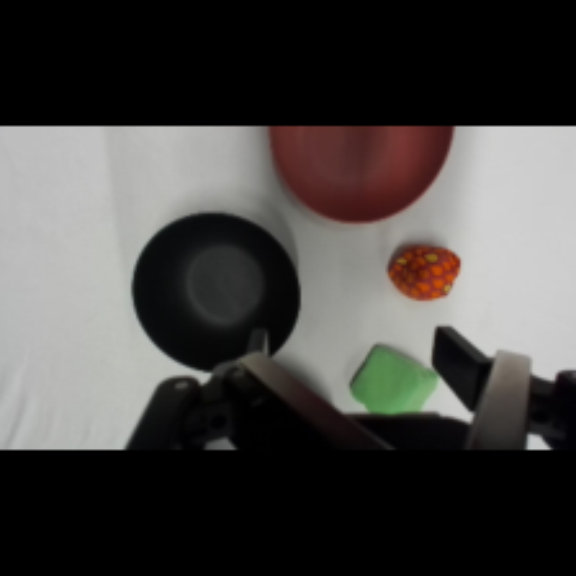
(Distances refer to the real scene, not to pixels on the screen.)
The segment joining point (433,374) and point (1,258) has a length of 21.8 inches.
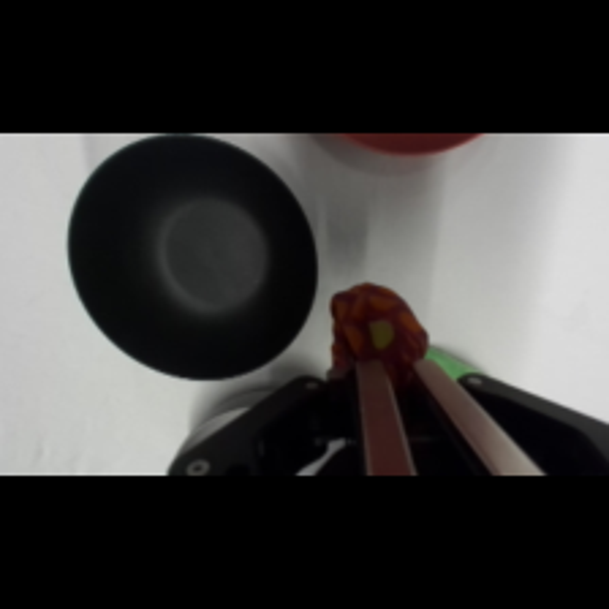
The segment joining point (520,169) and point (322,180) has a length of 6.3 inches.
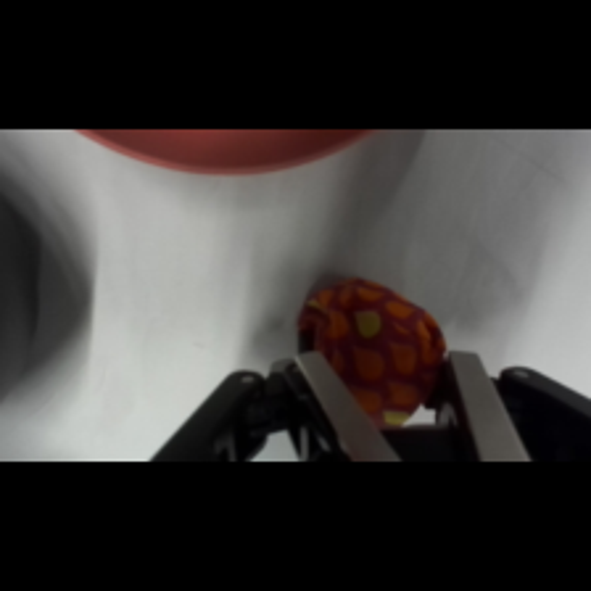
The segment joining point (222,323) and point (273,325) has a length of 1.0 inches.
